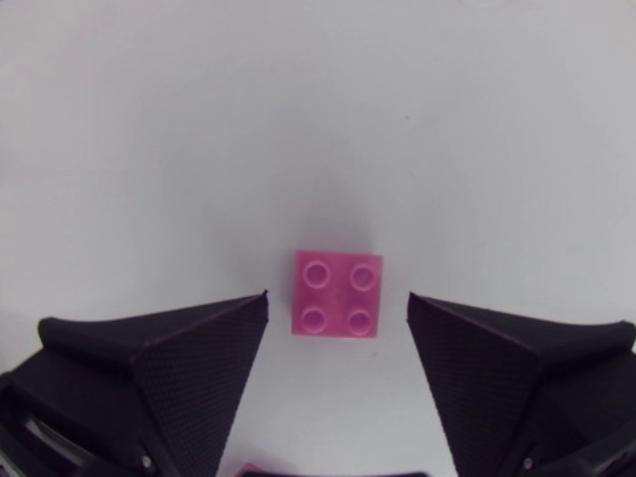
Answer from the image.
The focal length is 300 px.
Point x=294, y=447 lies at a distance from the red brick @ x=338, y=294 of about 8.8 cm.
The distance from the camera to point x=424, y=292 is 12.5 cm.
The image puts point x=247, y=168 at a depth of 12.5 cm.
distance from point x=272, y=347 to point x=257, y=66 is roughly 12.9 cm
The estimated depth of the red brick @ x=338, y=294 from the camera is 10.4 cm.
Relative to the camera, point x=171, y=57 sits at a depth of 12.6 cm.
In the real scene, point x=247, y=168 and point x=212, y=233 are separated by 3.1 cm, point to point.
The z-distance from the camera to point x=212, y=233 is 12.4 cm.
